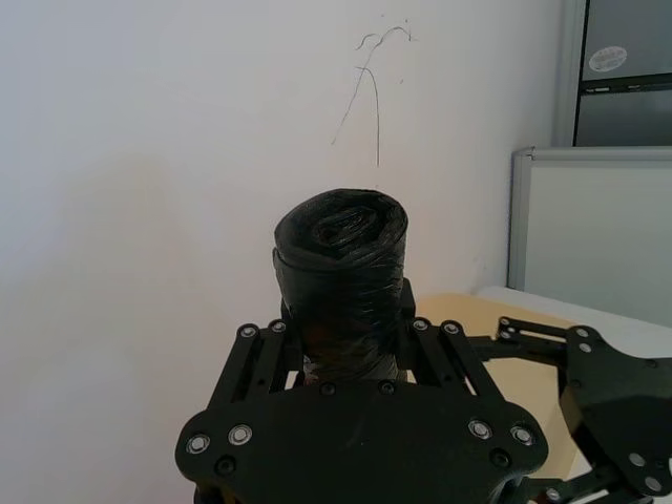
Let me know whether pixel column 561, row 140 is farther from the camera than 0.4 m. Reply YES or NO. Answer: YES
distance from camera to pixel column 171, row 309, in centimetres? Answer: approximately 33.2 cm
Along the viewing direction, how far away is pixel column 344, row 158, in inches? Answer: approximately 17.7 in
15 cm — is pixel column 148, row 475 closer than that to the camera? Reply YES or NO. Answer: NO
